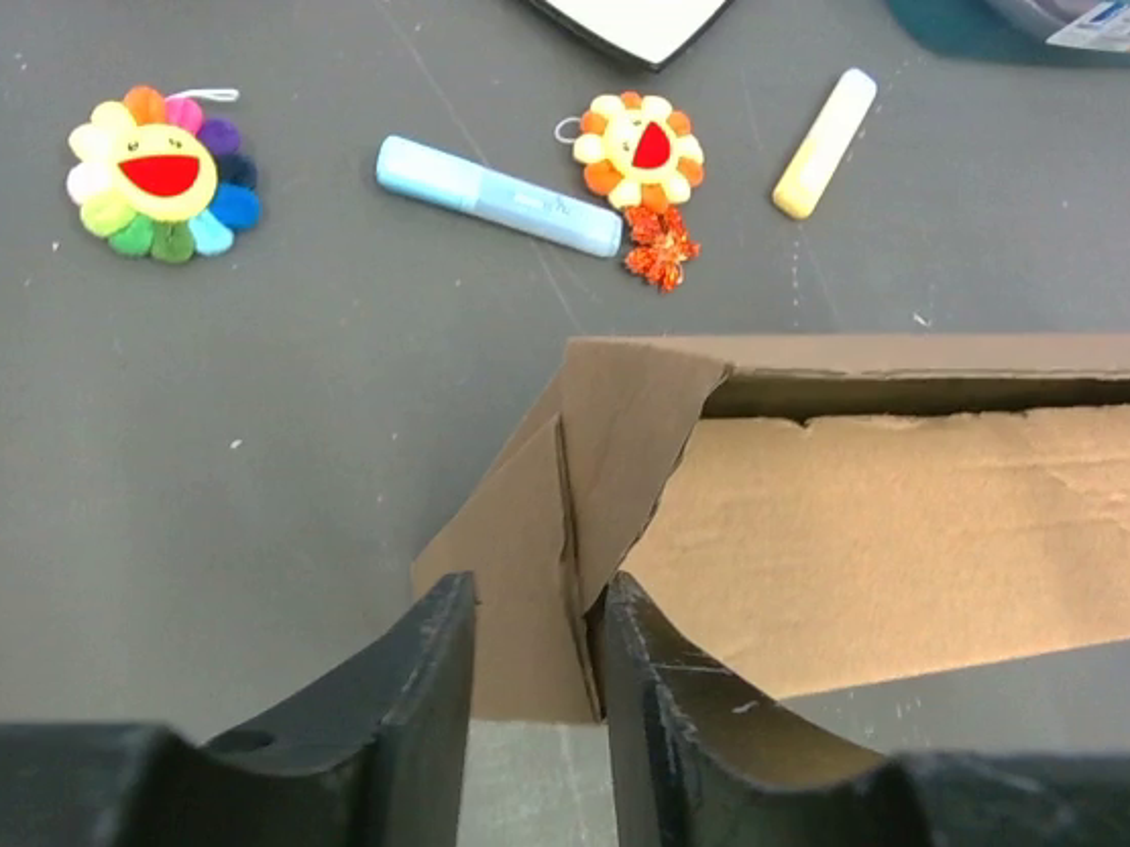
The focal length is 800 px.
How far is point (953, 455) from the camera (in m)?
0.190
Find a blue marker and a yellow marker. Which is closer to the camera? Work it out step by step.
Blue marker: at (418, 172), depth ≈ 35.3 cm
Yellow marker: at (815, 161), depth ≈ 43.6 cm
Compare the depths: 35.3 < 43.6
Closer: blue marker
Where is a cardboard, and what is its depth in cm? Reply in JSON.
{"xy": [567, 499], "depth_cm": 15.7}
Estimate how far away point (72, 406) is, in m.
0.301
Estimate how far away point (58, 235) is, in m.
0.315
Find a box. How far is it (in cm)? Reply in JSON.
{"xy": [900, 507], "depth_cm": 18.0}
